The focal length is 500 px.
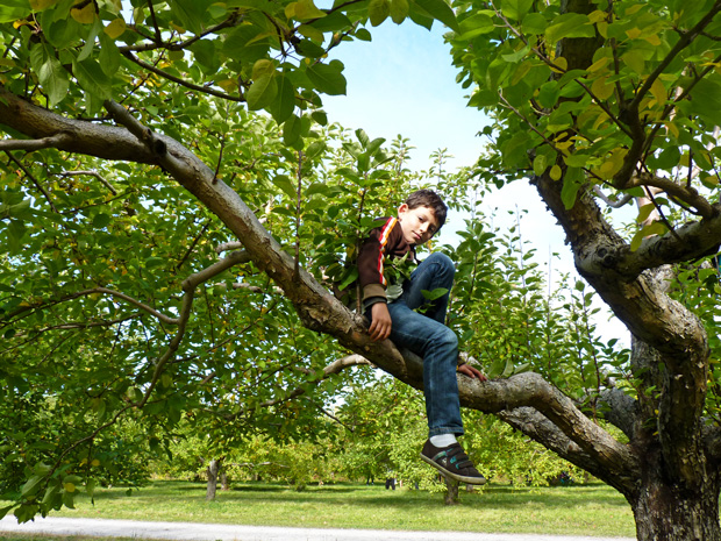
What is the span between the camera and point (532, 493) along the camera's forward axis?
27719mm

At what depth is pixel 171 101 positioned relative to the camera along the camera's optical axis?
4.34m

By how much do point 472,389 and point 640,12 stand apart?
6.69 feet

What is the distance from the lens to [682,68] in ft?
4.68

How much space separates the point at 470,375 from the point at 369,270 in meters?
1.03

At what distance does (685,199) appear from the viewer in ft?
6.60

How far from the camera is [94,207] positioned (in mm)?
4016

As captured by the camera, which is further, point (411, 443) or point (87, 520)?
point (411, 443)

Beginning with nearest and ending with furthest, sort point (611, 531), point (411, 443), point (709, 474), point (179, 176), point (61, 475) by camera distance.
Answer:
point (179, 176), point (61, 475), point (709, 474), point (611, 531), point (411, 443)

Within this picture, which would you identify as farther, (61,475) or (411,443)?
(411,443)

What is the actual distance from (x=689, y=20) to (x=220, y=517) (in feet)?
63.6

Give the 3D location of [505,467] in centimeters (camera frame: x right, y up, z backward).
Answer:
(561, -762, -1930)

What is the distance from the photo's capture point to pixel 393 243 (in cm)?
281

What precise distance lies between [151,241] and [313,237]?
2.87 metres

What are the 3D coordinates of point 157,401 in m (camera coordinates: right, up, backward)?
(-1.37, -0.89, -3.36)

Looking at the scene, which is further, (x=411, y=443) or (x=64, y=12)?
(x=411, y=443)

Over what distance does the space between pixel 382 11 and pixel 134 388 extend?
313cm

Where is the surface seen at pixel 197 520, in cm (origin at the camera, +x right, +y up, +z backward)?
(-540, -826, -1645)

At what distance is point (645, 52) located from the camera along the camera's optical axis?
1255 millimetres

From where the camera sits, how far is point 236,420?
19.4ft

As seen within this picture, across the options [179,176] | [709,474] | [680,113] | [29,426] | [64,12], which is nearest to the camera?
[64,12]

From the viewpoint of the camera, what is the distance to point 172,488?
34.1 metres

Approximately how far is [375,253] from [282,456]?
90.9 feet
